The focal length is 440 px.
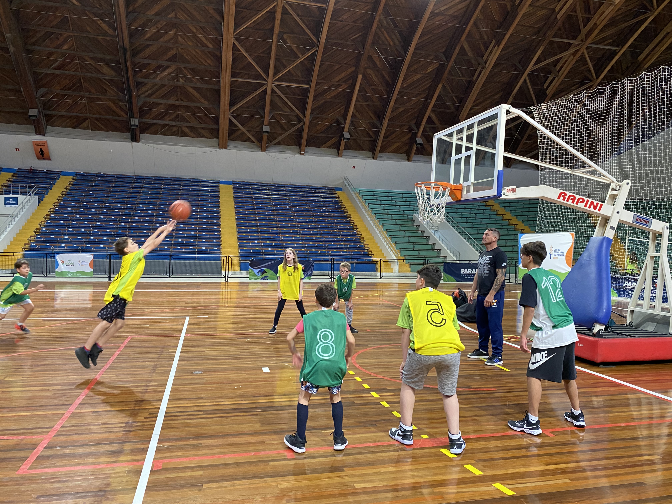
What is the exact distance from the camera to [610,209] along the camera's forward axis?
7117 millimetres

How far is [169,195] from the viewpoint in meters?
25.2

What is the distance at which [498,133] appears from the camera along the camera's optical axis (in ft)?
27.0

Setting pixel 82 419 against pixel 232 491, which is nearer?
pixel 232 491

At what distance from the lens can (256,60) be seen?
21609mm

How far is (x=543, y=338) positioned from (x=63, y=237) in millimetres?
22422

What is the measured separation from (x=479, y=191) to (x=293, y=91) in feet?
56.6

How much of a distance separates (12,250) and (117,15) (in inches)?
436

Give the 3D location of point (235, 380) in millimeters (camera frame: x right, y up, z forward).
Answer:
(-1254, -1608, 5504)

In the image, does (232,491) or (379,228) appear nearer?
(232,491)

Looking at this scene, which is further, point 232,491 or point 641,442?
point 641,442

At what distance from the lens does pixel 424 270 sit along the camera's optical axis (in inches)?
149

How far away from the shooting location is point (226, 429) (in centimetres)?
403

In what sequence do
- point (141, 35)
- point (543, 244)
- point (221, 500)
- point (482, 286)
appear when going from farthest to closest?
1. point (141, 35)
2. point (482, 286)
3. point (543, 244)
4. point (221, 500)

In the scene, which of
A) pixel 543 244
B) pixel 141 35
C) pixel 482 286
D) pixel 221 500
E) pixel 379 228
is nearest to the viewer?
pixel 221 500

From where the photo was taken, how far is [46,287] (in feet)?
47.8

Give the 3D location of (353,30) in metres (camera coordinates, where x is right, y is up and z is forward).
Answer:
(0.83, 10.35, 20.61)

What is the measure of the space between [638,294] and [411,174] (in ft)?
69.7

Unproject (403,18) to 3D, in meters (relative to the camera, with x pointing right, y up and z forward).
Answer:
(3.00, 10.40, 19.62)

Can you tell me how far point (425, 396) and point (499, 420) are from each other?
91cm

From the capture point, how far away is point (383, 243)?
23969 mm

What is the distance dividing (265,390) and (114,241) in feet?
63.4

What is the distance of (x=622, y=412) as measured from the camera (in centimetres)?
473
